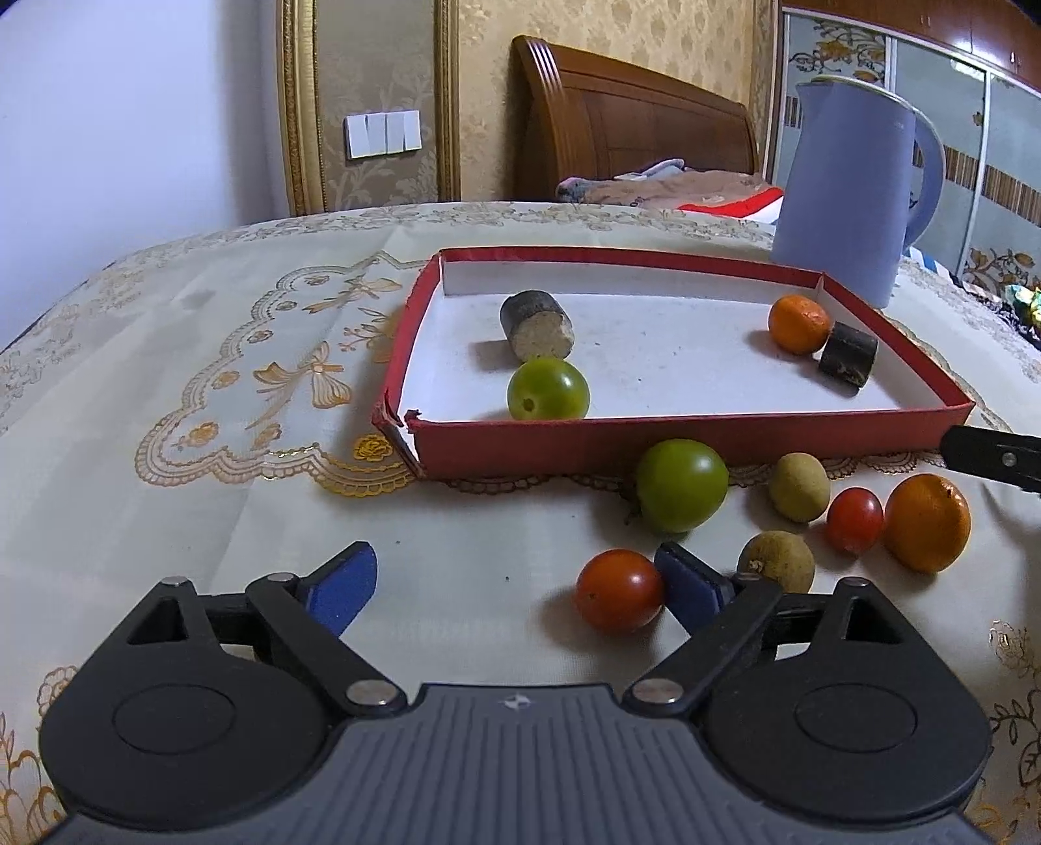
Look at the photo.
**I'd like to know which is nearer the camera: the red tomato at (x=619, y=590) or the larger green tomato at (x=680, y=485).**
the red tomato

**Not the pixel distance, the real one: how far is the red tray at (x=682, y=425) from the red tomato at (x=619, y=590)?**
0.070 m

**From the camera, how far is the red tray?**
0.171 m

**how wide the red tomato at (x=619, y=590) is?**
0.025 m

